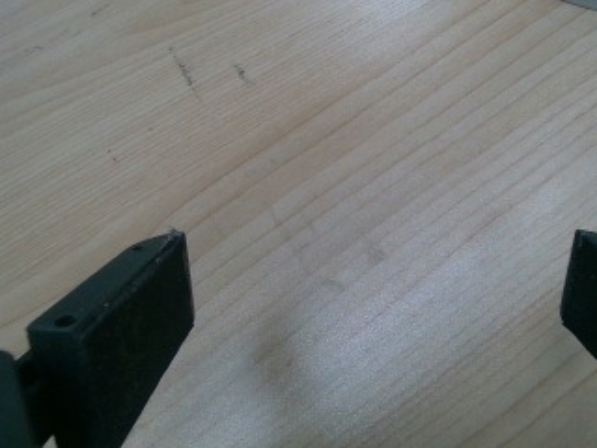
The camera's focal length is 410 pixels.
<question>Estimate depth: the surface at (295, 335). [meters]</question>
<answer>approx. 0.131 meters</answer>
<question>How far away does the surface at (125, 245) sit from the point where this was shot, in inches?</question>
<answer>approx. 6.2 inches</answer>
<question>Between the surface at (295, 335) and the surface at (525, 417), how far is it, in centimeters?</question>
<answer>approx. 7.1 centimeters</answer>
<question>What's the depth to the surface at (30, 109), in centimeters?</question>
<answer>approx. 19.7 centimeters</answer>
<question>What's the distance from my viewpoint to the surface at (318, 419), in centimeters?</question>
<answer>approx. 12.0 centimeters</answer>
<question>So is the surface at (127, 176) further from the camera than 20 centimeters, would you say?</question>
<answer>no</answer>
